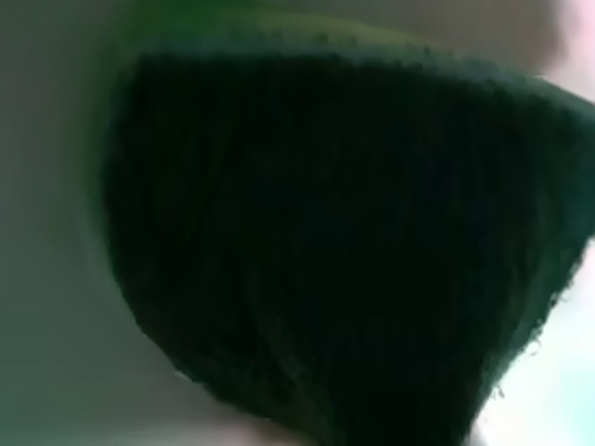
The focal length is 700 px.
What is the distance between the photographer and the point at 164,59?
0.085 m

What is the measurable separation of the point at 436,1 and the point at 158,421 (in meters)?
0.069

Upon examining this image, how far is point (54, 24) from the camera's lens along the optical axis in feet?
0.269

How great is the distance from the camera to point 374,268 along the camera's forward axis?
0.247 ft

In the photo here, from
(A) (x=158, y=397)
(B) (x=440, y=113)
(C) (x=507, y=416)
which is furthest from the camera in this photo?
(C) (x=507, y=416)

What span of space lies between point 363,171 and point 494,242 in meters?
0.016

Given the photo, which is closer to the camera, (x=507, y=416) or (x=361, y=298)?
(x=361, y=298)

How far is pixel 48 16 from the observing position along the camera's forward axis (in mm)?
82

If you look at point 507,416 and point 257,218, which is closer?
point 257,218

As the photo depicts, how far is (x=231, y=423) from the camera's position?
0.334ft

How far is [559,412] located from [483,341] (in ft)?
0.191

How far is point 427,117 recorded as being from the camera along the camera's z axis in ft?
0.240

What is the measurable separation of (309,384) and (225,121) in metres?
0.031

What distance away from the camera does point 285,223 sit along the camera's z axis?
0.262 ft

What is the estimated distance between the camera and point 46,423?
95mm

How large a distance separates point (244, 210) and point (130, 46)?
0.024 m

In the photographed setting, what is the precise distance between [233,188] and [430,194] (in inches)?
0.91

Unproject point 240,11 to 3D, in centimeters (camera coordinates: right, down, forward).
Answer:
(-0.7, -2.6, 8.8)

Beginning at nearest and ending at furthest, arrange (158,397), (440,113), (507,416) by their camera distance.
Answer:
(440,113), (158,397), (507,416)

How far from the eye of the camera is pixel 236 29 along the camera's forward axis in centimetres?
8.5

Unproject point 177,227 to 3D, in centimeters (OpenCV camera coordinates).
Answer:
(-1.4, 0.1, 8.8)

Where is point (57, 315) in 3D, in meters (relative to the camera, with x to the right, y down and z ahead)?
(-0.029, 0.012, 0.092)

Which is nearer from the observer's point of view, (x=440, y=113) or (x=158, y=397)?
(x=440, y=113)
